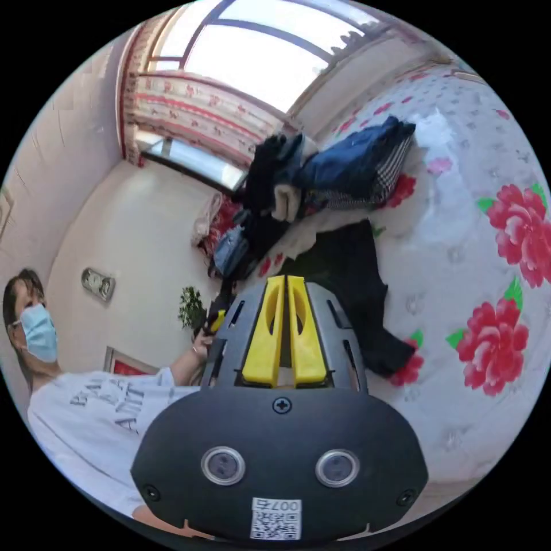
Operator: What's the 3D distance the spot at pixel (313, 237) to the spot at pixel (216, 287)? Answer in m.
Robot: 1.74 m
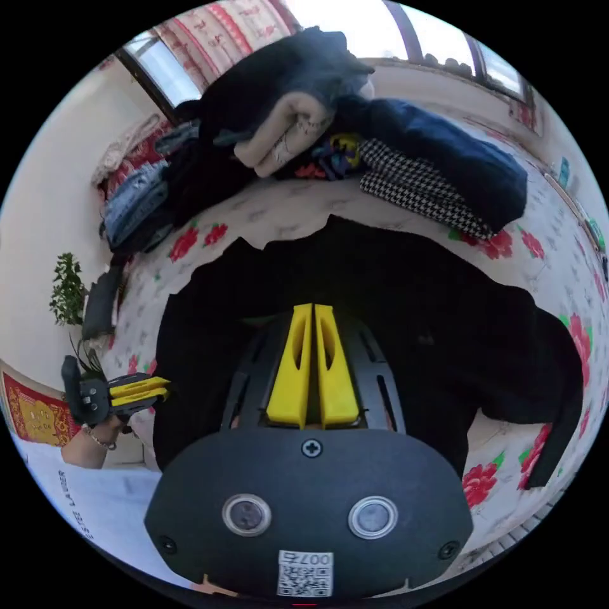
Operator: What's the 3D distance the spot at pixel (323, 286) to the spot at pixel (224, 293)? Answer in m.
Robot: 0.18 m
